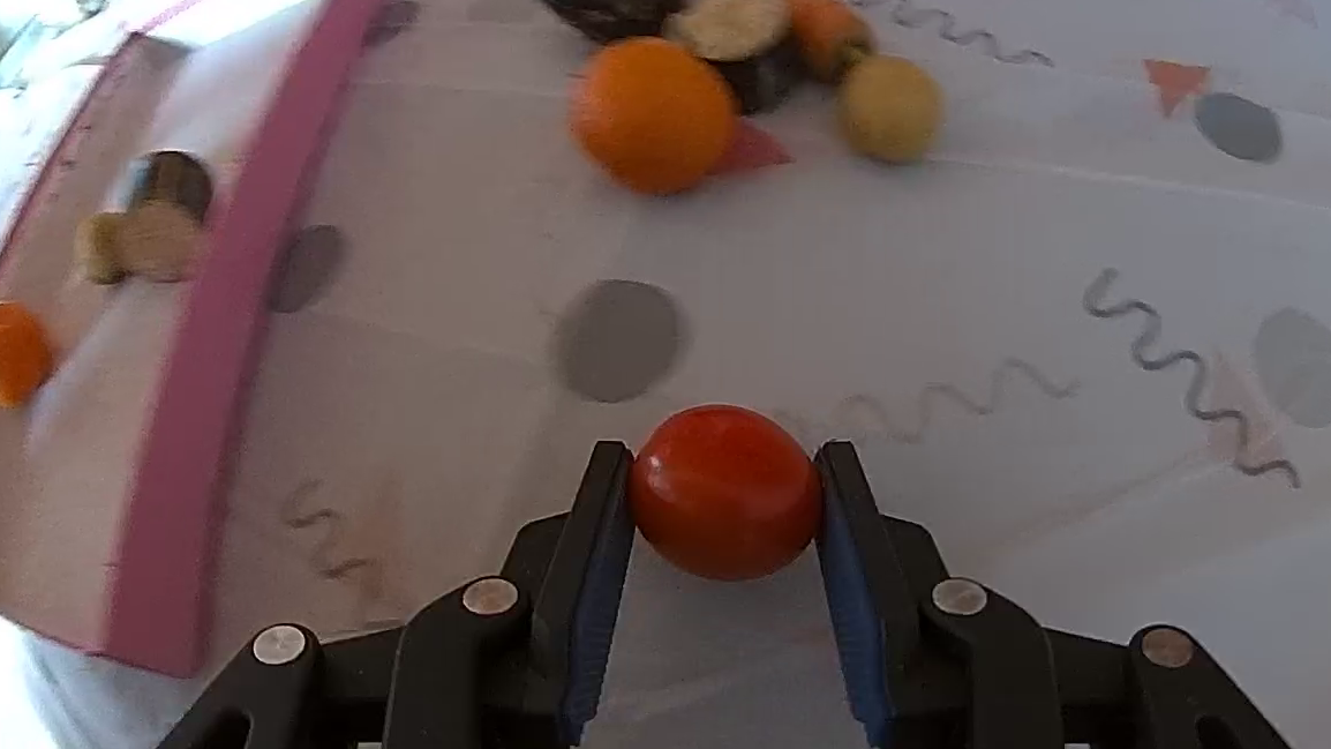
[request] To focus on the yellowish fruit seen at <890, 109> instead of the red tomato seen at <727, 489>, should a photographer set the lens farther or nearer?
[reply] farther
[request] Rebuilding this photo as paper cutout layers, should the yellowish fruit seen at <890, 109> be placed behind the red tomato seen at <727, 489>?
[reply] yes
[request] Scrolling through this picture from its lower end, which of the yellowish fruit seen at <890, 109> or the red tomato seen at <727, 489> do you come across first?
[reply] the red tomato
